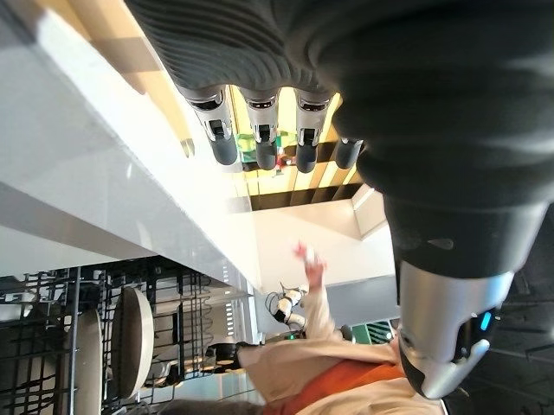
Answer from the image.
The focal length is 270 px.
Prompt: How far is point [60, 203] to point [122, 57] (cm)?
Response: 6.3 centimeters

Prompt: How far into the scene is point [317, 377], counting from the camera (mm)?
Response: 886 millimeters

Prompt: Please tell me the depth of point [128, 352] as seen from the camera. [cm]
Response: 48.0 centimeters

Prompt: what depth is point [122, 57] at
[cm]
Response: 7.6 centimeters

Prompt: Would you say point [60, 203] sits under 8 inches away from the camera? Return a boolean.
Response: true

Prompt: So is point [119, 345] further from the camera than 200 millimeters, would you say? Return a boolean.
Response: true

